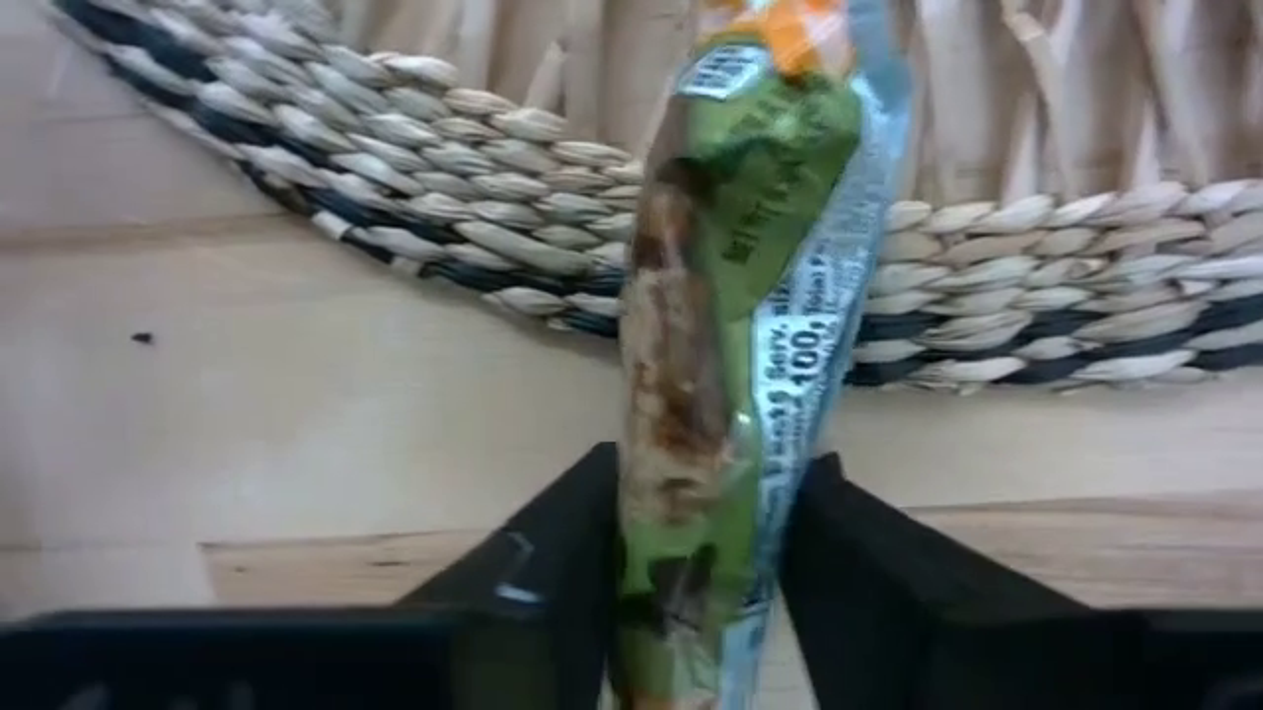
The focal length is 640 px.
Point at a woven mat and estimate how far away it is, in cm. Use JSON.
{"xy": [297, 168], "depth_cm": 9.5}
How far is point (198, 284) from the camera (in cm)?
10.3
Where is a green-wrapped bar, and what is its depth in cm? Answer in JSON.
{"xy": [741, 296], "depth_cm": 6.6}
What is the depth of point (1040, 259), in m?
0.09
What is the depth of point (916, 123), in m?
0.09
